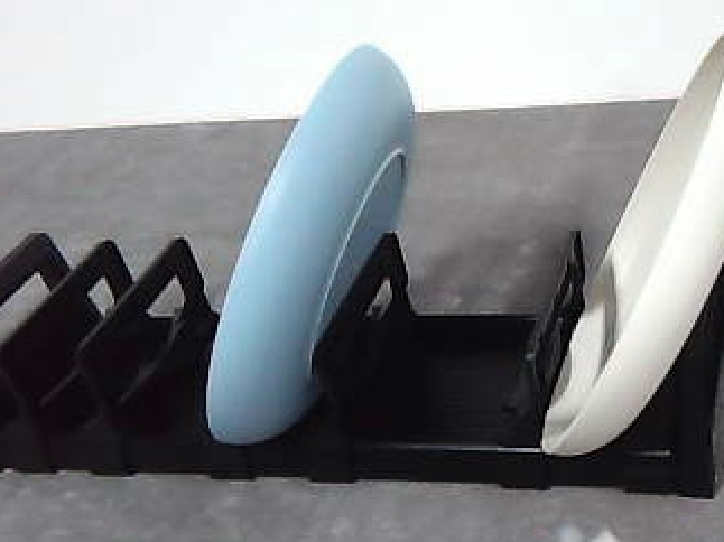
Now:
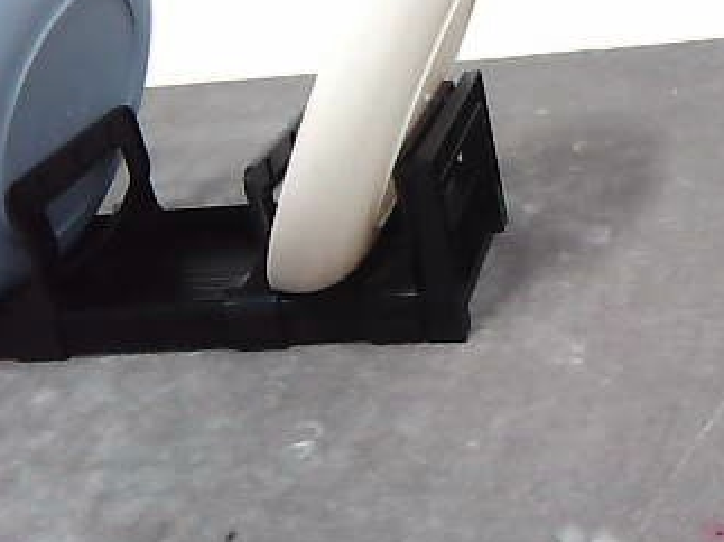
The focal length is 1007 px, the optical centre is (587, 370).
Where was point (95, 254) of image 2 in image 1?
[369, 378]
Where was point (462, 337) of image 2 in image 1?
[710, 492]
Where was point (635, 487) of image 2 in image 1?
out of view
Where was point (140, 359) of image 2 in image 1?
[417, 488]
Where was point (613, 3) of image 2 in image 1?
out of view
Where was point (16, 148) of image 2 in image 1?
[323, 320]
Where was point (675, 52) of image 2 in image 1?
out of view
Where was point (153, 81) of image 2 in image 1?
hidden
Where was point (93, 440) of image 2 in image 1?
out of view
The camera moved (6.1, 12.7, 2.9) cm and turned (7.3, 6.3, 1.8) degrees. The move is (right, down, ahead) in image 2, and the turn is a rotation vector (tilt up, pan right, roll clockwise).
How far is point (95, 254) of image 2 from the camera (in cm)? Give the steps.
In image 1: (369, 378)
Lens distortion: small
With the camera's turn undone = (369, 378) rotated by (-7.3, -6.3, -1.8) degrees = (249, 518)
Parallax in y = 518 − 254 = 264 px
Pixels from centre = 518 − 370 = 148 px
Depth = (focal length × move down − pixels from centre × move ahead) / parallax = (1007 × 12.7 − 148 × 2.9) / 264 = (12788.9 − 429.2) / 264 = 12359.7 / 264 = 46.8 cm
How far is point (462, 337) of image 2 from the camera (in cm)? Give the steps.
In image 1: (710, 492)
Lens distortion: small
With the camera's turn undone = (710, 492) rotated by (-7.3, -6.3, -1.8) degrees = (606, 621)
Parallax in y = 621 − 337 = 284 px
Pixels from centre = 621 − 370 = 251 px
Depth = (focal length × move down − pixels from centre × move ahead) / parallax = (1007 × 12.7 − 251 × 2.9) / 284 = (12788.9 − 727.9) / 284 = 12061 / 284 = 42.5 cm
